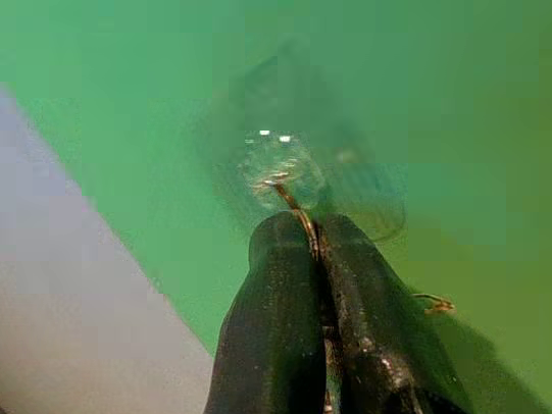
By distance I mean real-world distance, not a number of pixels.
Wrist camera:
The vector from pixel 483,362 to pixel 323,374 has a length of 6.0 centimetres.
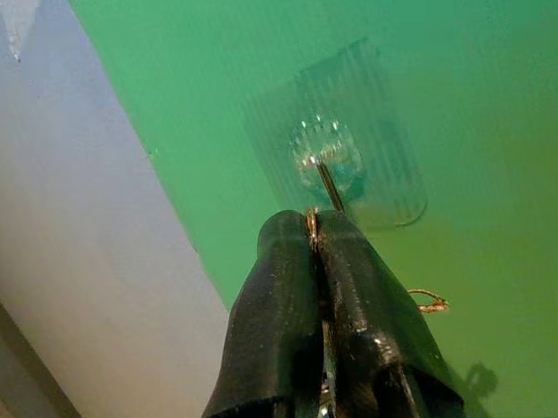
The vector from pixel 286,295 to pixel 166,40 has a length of 13.0 centimetres.
